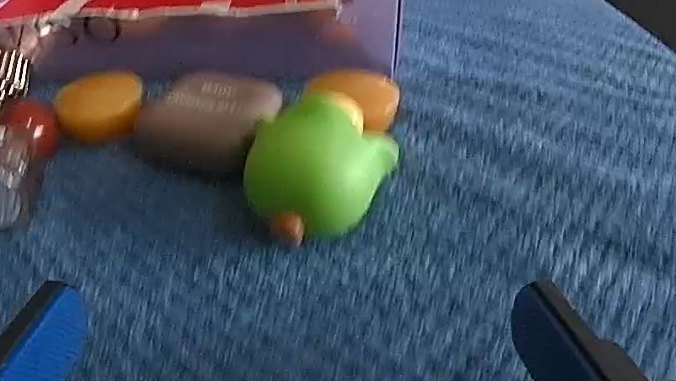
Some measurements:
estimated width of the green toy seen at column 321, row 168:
4 cm
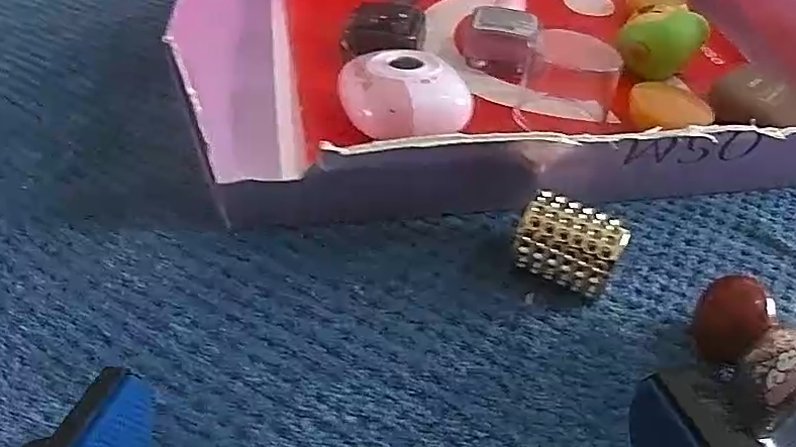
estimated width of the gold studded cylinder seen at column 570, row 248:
3 cm
